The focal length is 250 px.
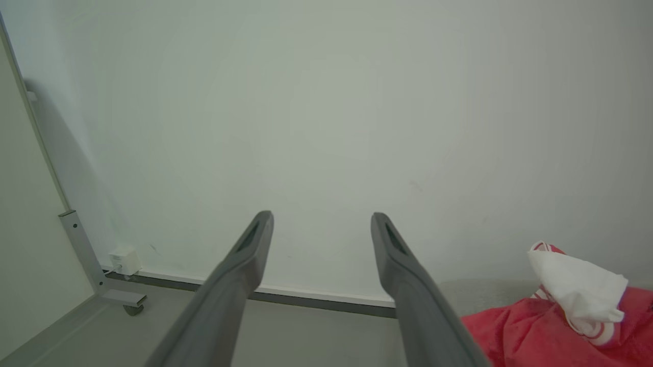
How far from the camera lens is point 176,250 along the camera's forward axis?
885 millimetres

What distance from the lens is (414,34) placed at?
48.9cm

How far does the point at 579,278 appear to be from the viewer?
0.803 feet

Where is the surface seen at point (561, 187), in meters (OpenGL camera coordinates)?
(0.520, 0.034, -0.530)

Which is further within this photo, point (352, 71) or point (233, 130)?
point (233, 130)

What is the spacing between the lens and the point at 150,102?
2.247 ft

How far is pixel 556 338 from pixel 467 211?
1.326 ft

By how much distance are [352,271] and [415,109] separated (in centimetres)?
47.2

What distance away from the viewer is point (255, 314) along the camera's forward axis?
82.2cm

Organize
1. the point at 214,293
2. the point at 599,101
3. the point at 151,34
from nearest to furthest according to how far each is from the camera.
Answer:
the point at 214,293, the point at 599,101, the point at 151,34

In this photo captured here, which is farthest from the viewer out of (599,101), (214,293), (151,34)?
(151,34)

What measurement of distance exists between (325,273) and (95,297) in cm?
80.1

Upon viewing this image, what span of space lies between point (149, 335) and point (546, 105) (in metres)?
1.203

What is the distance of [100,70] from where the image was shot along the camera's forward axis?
0.683 m

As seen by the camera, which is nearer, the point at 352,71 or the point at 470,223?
the point at 352,71

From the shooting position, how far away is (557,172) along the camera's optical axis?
52.0 cm

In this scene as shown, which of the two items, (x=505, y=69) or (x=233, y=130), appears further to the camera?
(x=233, y=130)

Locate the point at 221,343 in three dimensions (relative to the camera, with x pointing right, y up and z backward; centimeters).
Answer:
(-2.7, -3.6, -6.2)

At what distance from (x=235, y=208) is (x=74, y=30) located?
26.37 inches

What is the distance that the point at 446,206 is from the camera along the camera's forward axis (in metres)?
0.606

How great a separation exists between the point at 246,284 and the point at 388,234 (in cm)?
5.4

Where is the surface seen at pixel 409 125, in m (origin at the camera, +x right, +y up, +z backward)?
(0.187, 0.174, -0.557)

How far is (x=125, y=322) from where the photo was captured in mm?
815
